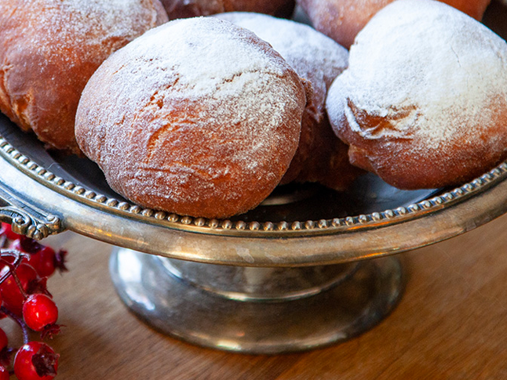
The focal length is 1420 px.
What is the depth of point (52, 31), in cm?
52.4
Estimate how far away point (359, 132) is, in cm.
52.5
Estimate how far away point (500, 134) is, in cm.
52.3
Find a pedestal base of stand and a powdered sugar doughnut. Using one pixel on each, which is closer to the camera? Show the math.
Pedestal base of stand: at (256, 314), depth ≈ 57.8 cm
Powdered sugar doughnut: at (193, 118), depth ≈ 48.6 cm
Compare the depths: 48.6 < 57.8
Answer: powdered sugar doughnut
